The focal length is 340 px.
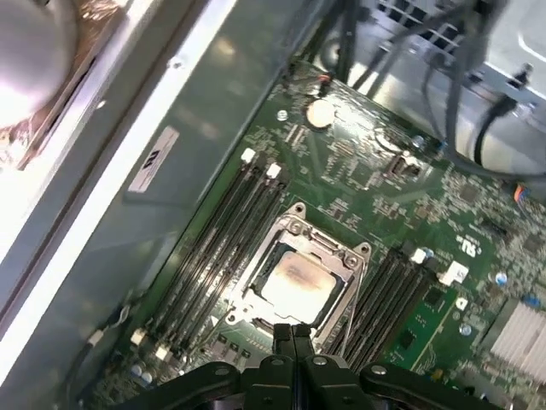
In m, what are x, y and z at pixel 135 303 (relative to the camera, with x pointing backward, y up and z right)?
(-0.243, -0.068, -0.098)

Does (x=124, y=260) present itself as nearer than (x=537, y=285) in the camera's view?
Yes

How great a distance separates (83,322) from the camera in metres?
0.176

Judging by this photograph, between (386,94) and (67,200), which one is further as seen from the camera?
(386,94)

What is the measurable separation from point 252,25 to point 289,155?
0.348ft

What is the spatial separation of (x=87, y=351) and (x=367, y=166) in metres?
0.218

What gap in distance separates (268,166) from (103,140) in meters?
0.151

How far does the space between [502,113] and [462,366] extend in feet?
0.622

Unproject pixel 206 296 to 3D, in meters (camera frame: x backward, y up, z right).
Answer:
(-0.247, -0.064, -0.047)

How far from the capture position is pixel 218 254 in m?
0.244

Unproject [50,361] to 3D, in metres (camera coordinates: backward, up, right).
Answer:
(-0.163, -0.074, -0.107)

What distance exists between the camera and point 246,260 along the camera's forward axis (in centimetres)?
24.7

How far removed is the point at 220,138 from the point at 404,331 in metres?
0.179

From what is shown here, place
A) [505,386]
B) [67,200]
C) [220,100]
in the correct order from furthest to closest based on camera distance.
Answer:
[505,386] > [220,100] > [67,200]

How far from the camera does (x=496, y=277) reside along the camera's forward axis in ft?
0.775

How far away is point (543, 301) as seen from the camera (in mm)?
243

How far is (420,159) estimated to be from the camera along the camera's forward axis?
24.6 centimetres

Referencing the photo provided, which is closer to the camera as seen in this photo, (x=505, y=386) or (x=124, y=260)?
(x=124, y=260)

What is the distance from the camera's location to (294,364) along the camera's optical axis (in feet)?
0.381

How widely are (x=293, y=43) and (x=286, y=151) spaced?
75 mm

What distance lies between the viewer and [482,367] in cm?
24.2

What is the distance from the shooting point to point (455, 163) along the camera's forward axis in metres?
0.235

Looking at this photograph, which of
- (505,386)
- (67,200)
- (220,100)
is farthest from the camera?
(505,386)
